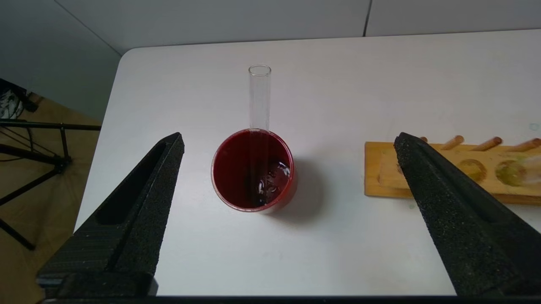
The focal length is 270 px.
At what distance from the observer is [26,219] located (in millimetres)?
1353

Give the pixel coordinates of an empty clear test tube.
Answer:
(260, 97)

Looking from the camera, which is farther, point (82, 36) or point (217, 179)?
point (82, 36)

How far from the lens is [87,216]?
0.390 metres

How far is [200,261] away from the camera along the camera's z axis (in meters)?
0.339

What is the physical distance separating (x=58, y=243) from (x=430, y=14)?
1634 millimetres

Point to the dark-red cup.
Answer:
(253,170)

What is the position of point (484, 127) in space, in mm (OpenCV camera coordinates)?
(255, -27, 318)

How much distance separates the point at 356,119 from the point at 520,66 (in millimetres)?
204

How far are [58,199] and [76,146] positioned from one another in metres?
0.280

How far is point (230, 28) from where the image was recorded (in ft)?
1.298

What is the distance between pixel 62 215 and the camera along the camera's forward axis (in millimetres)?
1314

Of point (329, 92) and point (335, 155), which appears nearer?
point (335, 155)

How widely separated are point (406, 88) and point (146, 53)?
405 mm

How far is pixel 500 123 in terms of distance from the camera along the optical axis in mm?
316

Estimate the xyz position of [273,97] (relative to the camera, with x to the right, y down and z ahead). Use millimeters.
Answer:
(8, -74, 385)

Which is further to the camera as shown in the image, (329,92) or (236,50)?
(236,50)

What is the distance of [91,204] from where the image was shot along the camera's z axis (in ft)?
1.290

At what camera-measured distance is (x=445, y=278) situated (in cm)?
28.5
